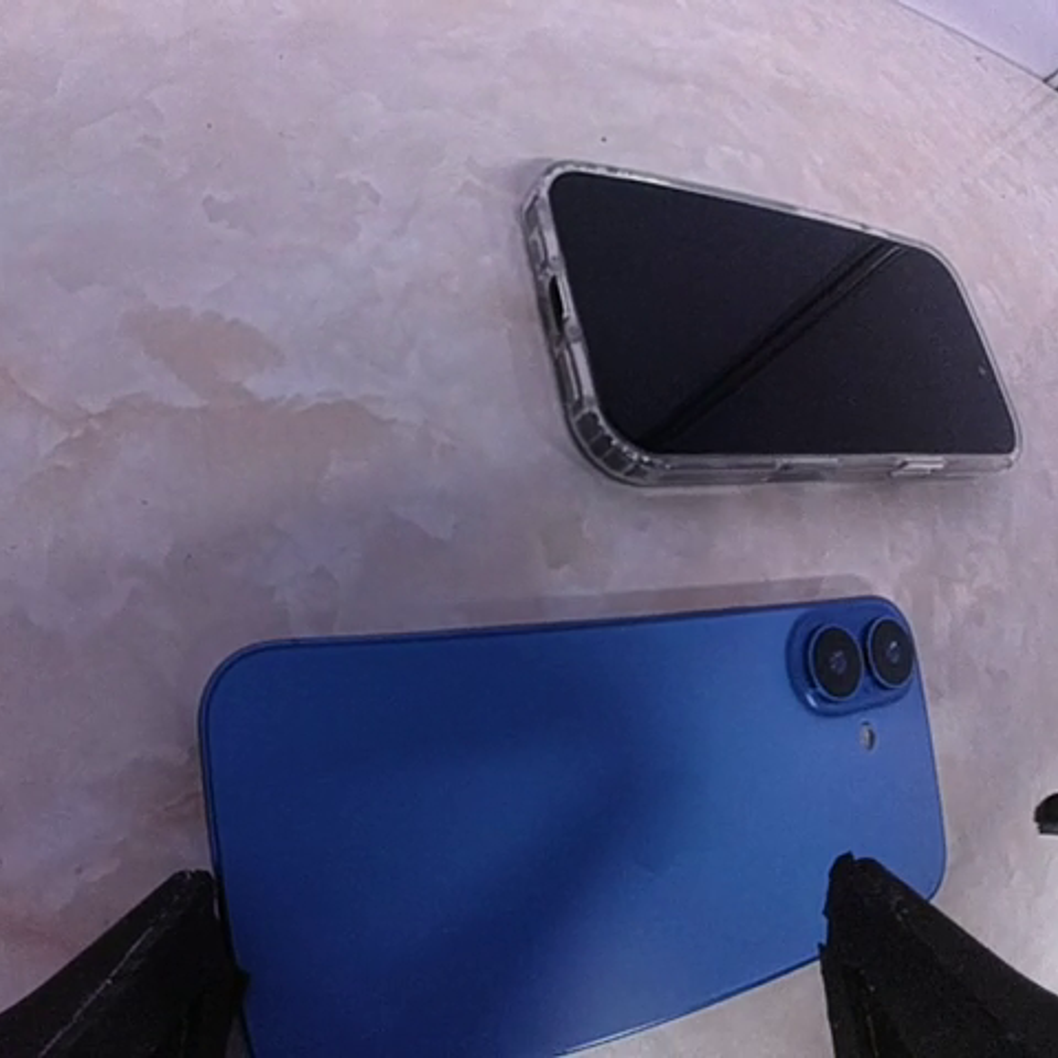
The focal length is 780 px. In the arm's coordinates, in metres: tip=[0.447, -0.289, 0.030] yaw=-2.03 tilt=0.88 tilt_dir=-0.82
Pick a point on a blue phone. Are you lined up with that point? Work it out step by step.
Blue phone: pixel (556, 818)
Where the gripper would land, going straight down: (481, 902)
Gap right in the picture ≈ 0.013 m
Gap up in the picture ≈ 0.013 m
Picture right, in the arm's axes = (cos(yaw), sin(yaw)) = (cos(-2.03), sin(-2.03)) = (-0.443, -0.896)
Picture up, in the arm's axes = (-sin(yaw), cos(yaw)) = (0.896, -0.443)
Move = gap right × picture right + gap up × picture up = 0.013 × (-0.443, -0.896) + 0.013 × (0.896, -0.443) = (0.006, -0.017) m
Target = tip + move = (0.447, -0.289) + (0.006, -0.017) = (0.453, -0.306) m
Length of the move = √(0.006² + (-0.017)²) = 0.018 m
Lined up (within 0.02 m)? 0.018 < 0.02, so yes
